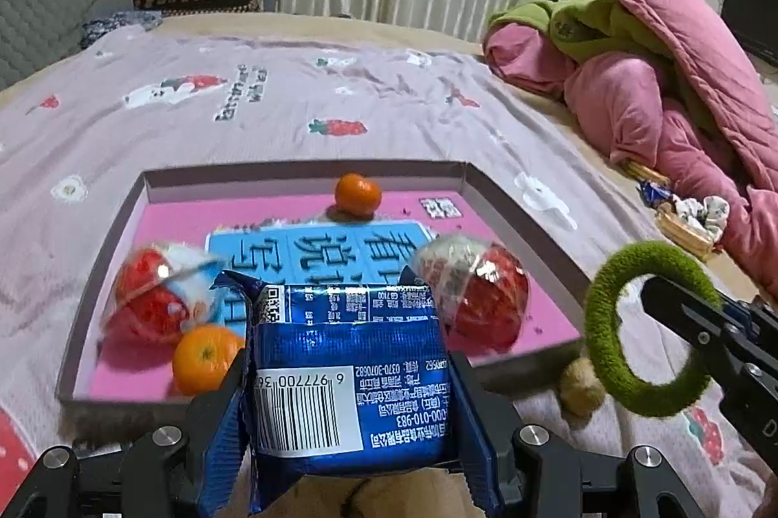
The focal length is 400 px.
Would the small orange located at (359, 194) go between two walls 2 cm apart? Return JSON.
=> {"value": false}
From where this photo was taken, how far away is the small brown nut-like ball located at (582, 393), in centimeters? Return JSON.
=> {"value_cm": 17.9}
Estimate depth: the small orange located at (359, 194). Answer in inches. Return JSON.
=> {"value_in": 12.0}
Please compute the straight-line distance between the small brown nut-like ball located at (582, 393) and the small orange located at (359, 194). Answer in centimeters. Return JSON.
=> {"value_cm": 21.0}
